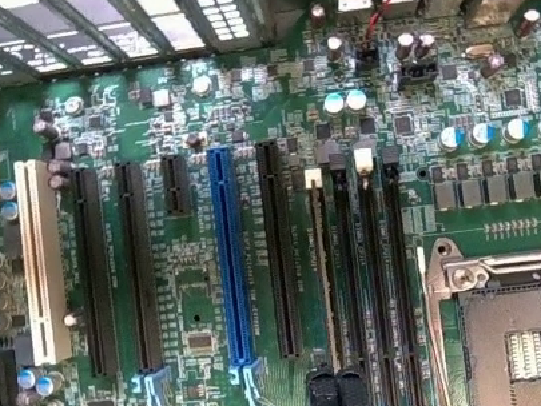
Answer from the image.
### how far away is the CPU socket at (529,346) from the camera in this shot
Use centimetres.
20.4 cm

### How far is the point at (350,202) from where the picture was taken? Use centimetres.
21.9 cm

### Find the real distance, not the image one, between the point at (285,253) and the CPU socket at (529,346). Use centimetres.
10.6 cm

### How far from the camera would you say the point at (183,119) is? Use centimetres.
23.3 cm

